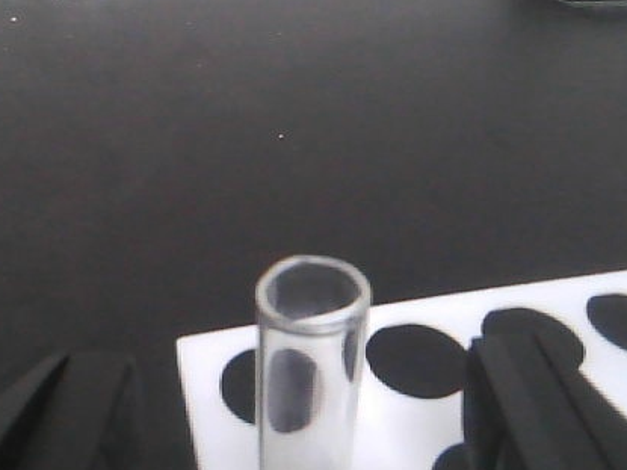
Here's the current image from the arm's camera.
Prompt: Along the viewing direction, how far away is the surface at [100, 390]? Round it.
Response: ~10 centimeters

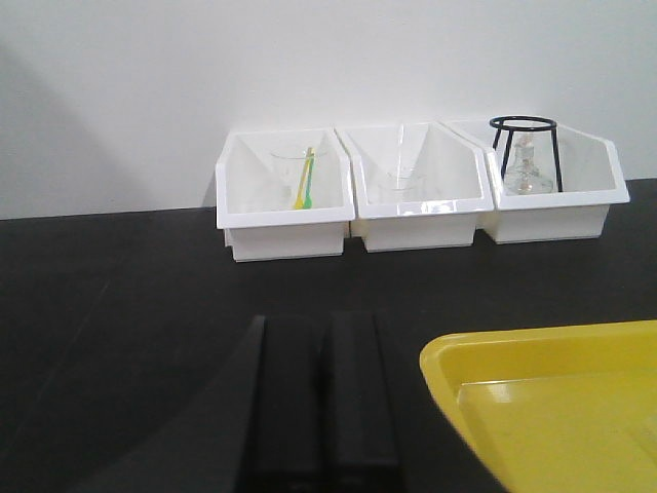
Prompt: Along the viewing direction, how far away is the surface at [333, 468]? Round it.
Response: ~7 centimeters

